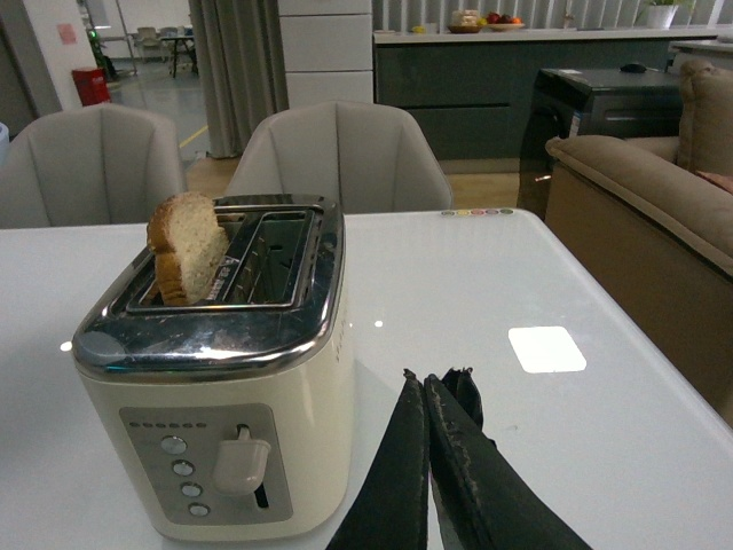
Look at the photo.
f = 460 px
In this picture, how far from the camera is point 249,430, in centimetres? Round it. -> Estimated at 25 centimetres.
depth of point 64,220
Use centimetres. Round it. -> The camera is 105 centimetres from point 64,220.
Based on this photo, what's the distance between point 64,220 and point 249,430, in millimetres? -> Approximately 1050 millimetres.
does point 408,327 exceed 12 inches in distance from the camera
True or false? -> true
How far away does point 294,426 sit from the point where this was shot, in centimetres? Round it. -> 26 centimetres from the camera.
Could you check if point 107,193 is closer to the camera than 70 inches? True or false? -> true
